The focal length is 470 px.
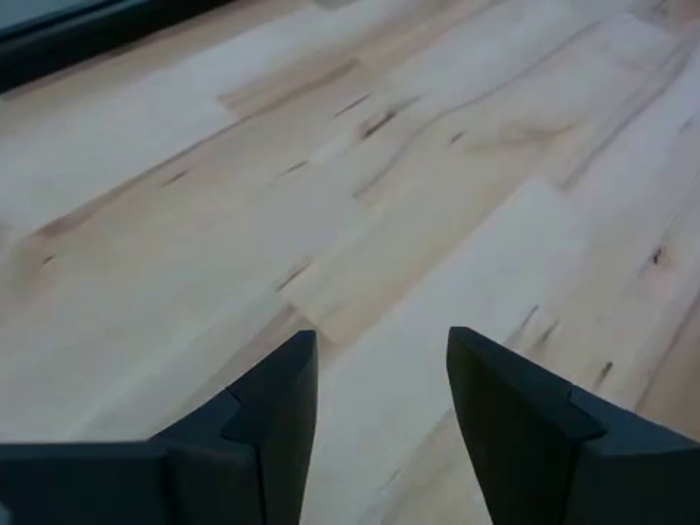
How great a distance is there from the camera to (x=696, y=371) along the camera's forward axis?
204 millimetres

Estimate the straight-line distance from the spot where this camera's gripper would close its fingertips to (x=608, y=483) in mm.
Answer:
61

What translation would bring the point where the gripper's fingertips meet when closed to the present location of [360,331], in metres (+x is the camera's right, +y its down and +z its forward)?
(-0.003, 0.009, 0.087)

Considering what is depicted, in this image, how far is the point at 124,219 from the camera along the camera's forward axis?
21.5 centimetres

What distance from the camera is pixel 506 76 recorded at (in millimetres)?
310

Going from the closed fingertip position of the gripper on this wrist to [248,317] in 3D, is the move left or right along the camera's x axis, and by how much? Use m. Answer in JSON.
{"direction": "left", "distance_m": 0.049}

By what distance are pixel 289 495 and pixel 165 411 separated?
11.5 centimetres

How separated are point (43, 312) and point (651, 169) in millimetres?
318

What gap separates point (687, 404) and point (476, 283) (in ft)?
0.319

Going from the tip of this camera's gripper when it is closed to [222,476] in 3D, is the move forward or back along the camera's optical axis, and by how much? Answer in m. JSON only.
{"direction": "back", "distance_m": 0.065}

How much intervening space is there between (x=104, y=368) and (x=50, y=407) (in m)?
0.022

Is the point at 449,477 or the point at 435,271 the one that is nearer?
the point at 449,477

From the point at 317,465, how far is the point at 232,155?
15.7 cm

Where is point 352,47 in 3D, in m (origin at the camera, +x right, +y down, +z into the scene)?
(0.001, -0.140, 0.308)

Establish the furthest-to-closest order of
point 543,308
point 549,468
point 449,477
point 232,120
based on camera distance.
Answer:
point 232,120, point 543,308, point 449,477, point 549,468

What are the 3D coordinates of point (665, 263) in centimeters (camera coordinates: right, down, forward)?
(15.6, 0.0, 23.6)

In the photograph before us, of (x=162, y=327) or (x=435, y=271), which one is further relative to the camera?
(x=435, y=271)

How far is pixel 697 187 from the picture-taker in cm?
27.0

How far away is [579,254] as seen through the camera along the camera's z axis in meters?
0.233

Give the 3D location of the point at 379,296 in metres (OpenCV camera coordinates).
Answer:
(0.013, 0.015, 0.207)

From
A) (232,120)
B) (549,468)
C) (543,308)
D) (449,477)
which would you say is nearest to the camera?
(549,468)

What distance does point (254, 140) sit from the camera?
251 mm

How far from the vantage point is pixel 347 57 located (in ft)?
0.986

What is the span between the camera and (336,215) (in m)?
0.229

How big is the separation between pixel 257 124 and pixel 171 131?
0.150ft

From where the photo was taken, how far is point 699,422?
0.191 m

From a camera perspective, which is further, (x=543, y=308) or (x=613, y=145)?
(x=613, y=145)
